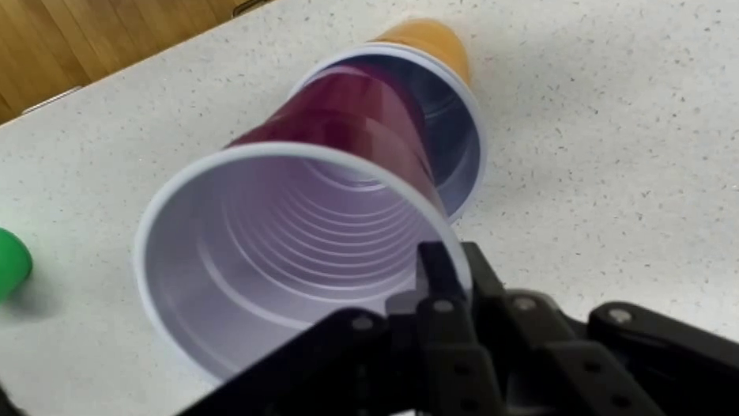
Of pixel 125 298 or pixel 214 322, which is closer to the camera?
pixel 214 322

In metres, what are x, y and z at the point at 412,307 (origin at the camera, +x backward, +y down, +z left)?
(-0.132, 0.023, -0.010)

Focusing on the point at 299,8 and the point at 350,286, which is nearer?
the point at 350,286

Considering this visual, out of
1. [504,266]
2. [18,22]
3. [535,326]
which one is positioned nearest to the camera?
[535,326]

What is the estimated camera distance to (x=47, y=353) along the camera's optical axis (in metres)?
0.605

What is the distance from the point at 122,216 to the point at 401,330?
0.414 m

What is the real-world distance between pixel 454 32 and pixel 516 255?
0.162m

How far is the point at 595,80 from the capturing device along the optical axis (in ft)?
1.115

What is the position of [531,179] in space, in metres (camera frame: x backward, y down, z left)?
(-0.379, -0.018, -0.105)

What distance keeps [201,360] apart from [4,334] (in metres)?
0.556

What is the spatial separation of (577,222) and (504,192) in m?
0.052

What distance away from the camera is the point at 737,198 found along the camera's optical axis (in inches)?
14.02

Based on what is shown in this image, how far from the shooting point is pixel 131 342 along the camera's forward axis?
0.560 m

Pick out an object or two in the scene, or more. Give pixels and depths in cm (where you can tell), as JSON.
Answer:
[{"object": "purple cup", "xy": [341, 118]}, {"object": "dark blue cup", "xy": [455, 126], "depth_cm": 30.9}]

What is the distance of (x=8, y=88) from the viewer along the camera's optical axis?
1526 mm

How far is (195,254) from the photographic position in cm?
18.4

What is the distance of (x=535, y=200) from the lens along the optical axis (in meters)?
0.387

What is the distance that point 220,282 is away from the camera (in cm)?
19.3
